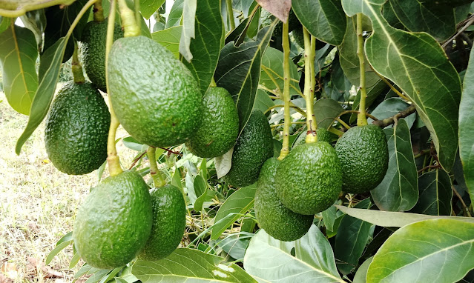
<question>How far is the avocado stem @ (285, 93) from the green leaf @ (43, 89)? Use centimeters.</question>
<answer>Estimated: 27.3 cm.</answer>
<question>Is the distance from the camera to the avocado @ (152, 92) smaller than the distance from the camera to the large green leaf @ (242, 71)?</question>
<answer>Yep</answer>
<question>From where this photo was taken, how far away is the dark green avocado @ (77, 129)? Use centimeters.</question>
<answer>56.6 cm, roughly.</answer>
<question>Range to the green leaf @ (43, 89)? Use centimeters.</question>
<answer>Its depth is about 54.8 cm.</answer>
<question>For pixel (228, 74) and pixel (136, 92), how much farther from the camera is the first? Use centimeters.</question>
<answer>Depth difference is 17.8 cm.</answer>
